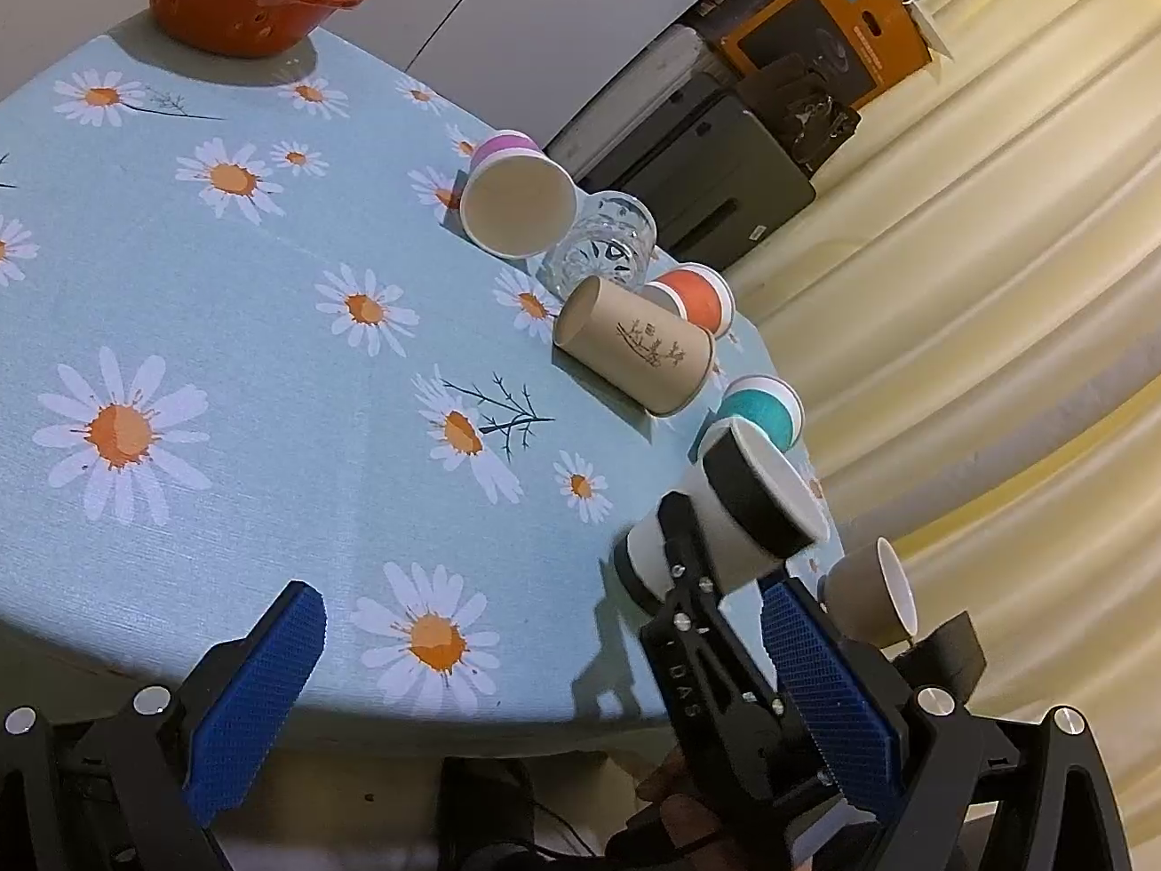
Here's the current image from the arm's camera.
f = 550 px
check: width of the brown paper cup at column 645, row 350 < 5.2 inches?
yes
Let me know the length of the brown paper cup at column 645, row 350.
4.0 inches
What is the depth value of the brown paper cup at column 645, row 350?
12.9 inches
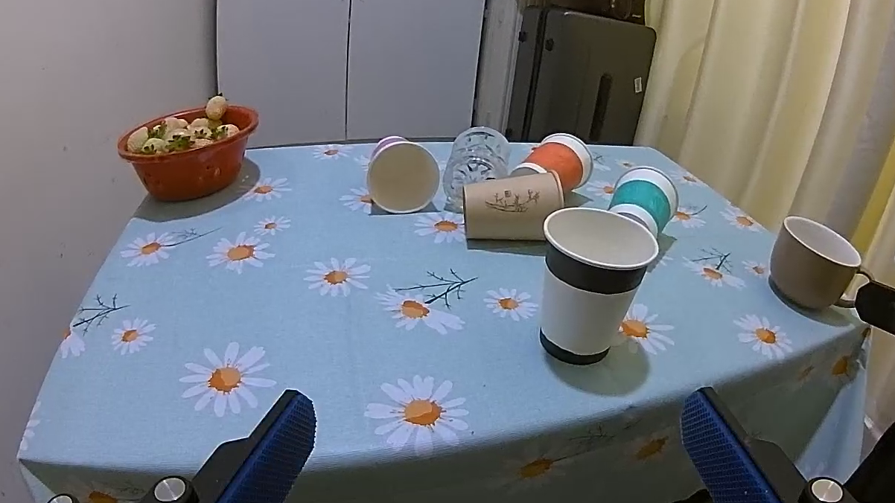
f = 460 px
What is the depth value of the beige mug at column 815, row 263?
14.8 inches
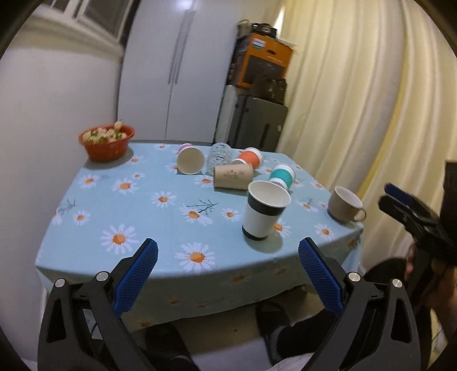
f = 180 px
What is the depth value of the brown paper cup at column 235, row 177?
16.1 inches
